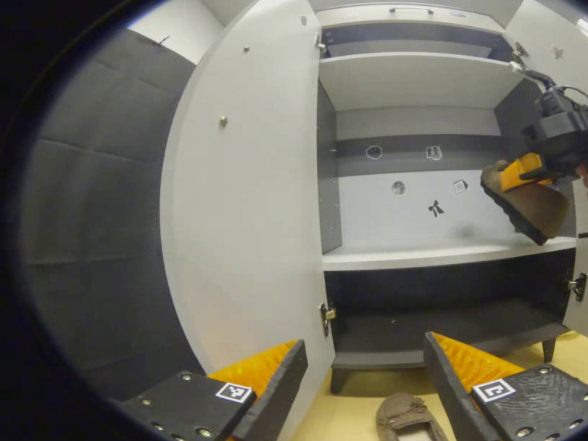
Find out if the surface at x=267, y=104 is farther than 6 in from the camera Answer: yes
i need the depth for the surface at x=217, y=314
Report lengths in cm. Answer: 14.5 cm
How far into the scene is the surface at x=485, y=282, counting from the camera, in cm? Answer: 46.6 cm
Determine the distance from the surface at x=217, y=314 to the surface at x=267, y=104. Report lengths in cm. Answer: 22.8 cm
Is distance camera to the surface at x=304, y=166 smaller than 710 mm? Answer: yes
